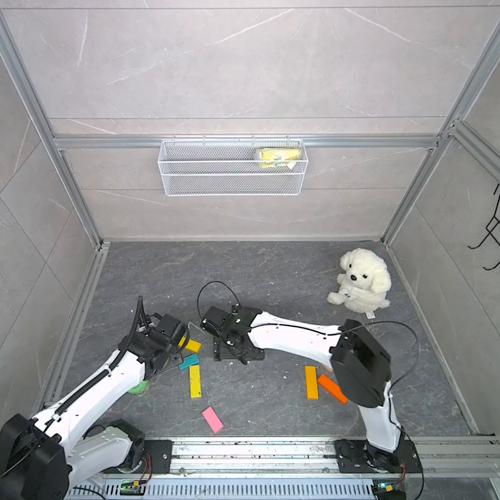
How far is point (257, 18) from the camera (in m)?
0.712
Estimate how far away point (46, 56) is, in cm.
77.5
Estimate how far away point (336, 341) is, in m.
0.515
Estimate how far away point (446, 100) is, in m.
0.862
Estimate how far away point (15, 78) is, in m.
0.788
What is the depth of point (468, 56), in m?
0.781
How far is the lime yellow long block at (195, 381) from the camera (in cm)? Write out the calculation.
Opposite edges: (195, 364), (195, 398)
Real size ≈ 9.3 cm
Apparent size = 398 − 364 = 34 px
Focal length ≈ 300 px
Distance from the camera = focal length × real size / apparent size = 300 × 9.3 / 34 = 82.1 cm
